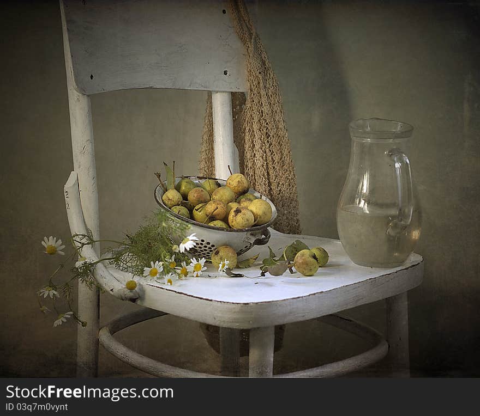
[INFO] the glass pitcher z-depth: 1.4 m
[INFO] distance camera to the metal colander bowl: 1.3 m
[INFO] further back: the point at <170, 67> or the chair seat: the point at <170, 67>
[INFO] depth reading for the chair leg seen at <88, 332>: 1.4 m
